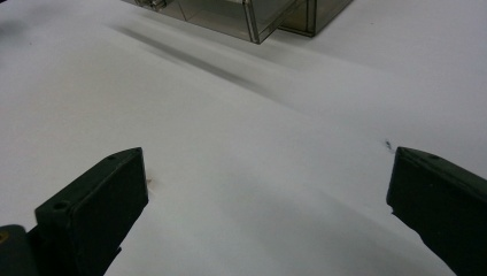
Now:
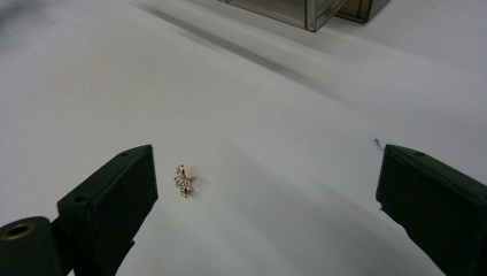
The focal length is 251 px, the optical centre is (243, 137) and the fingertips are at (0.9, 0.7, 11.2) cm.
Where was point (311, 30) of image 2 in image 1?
[255, 42]
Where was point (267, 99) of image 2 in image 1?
[222, 106]
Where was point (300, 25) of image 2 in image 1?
[247, 38]
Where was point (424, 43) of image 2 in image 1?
[364, 53]
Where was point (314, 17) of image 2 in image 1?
[257, 31]
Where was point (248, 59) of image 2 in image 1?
[208, 71]
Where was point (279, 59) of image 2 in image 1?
[236, 70]
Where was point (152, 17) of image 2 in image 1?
[123, 36]
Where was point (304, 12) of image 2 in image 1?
[247, 25]
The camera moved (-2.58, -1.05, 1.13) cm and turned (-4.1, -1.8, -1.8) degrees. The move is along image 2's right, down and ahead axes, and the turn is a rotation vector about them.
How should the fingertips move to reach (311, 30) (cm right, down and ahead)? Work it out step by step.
Same point in image 1: (255, 42)
Lens distortion: small
Corrected for the turn = (255, 42) rotated by (4.1, 1.8, 1.8) degrees = (267, 21)
Shift in x = 267 - 311 = -44 px
Pixels from centre = 267 - 243 = 24 px
Depth = (focal length * move right - pixels from centre * move ahead) / shift = (251 * (-2.58) - 24 * 1.13) / (-44) = (-647.58 - 27.12) / (-44) = -674.7 / (-44) = 15.3 cm
Right of the camera = (x - centre x) * depth / focal length = (311 - 243) * 15.3 / 251 = 4.1 cm
Down from the camera = (y - centre y) * depth / focal length = (30 - 137) * 15.3 / 251 = -6.5 cm
From the fingertips = (right, down, depth) - fingertips = (4.1, -6.5, 15.3) - (0.9, 0.7, 11.2) = (3.2, -7.2, 4.1) cm
Would the fingertips close on that exact spot? no
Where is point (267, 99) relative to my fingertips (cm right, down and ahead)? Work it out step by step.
Same point in image 1: (222, 106)
Lens distortion: small
Corrected for the turn = (222, 106) rotated by (4.1, 1.8, 1.8) degrees = (231, 87)
Shift in x = 231 - 267 = -36 px
Pixels from centre = 231 - 243 = -12 px
Depth = (focal length * move right - pixels from centre * move ahead) / shift = (251 * (-2.58) - (-12) * 1.13) / (-36) = (-647.58 - (-13.56)) / (-36) = -634.02 / (-36) = 17.6 cm
Right of the camera = (x - centre x) * depth / focal length = (267 - 243) * 17.6 / 251 = 1.7 cm
Down from the camera = (y - centre y) * depth / focal length = (99 - 137) * 17.6 / 251 = -2.7 cm
From the fingertips = (right, down, depth) - fingertips = (1.7, -2.7, 17.6) - (0.9, 0.7, 11.2) = (0.8, -3.4, 6.4) cm
Would the fingertips close on that exact spot? no
